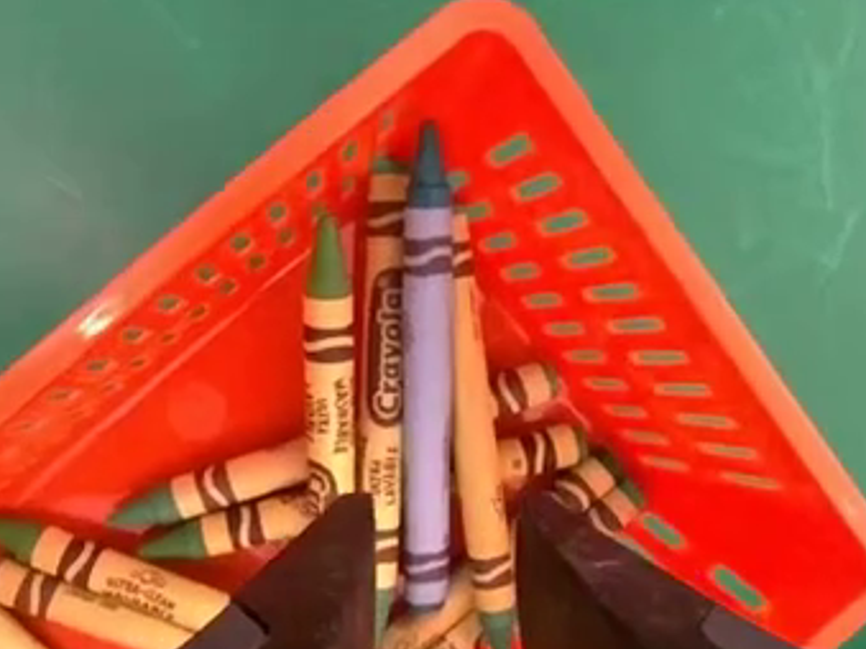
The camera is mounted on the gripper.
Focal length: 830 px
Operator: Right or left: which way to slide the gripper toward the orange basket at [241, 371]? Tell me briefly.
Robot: Left, I think.
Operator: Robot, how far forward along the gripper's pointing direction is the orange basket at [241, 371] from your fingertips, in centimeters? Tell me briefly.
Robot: Estimated 6.1 centimeters.
